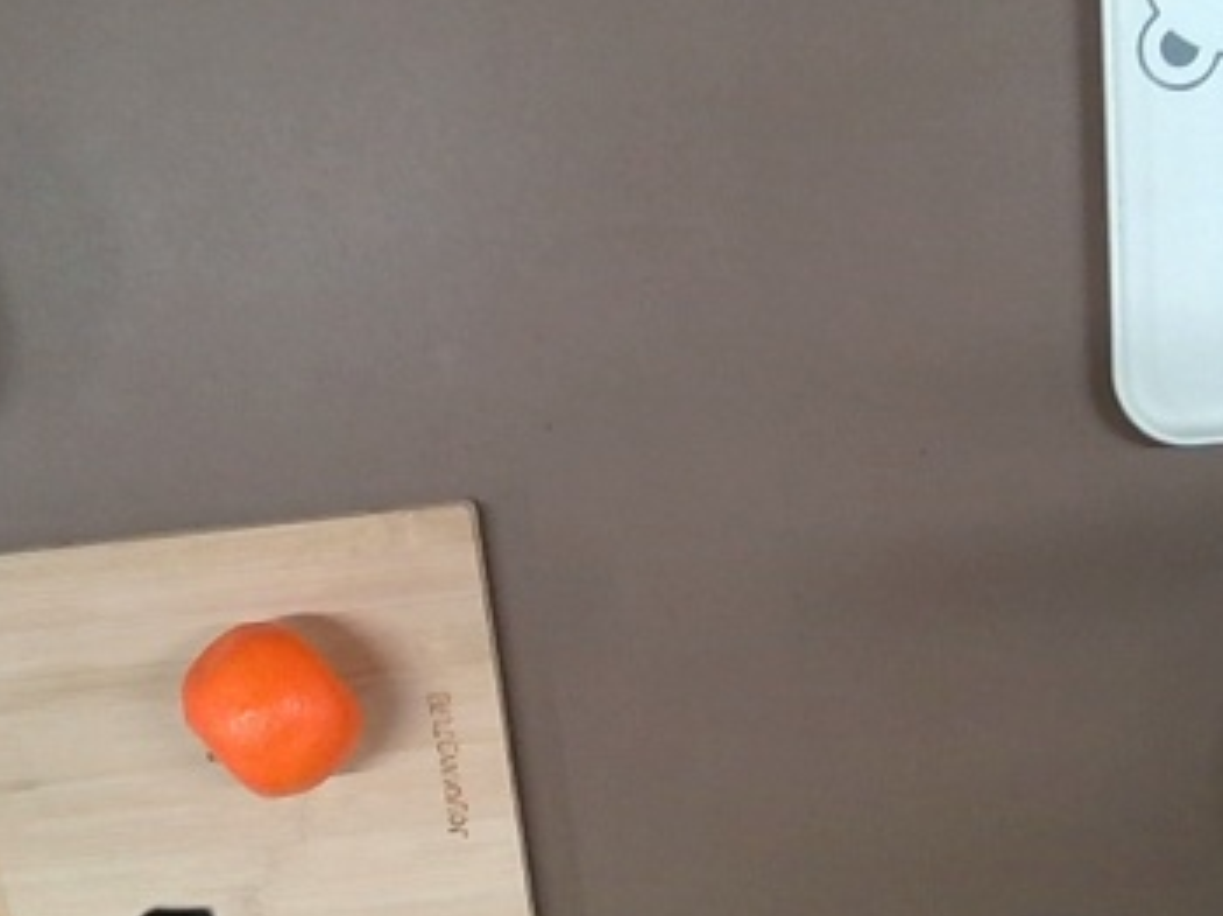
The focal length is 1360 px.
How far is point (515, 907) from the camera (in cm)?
63.0
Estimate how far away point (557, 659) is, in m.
0.623
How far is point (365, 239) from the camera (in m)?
0.592
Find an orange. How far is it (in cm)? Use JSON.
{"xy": [277, 714], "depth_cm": 54.2}
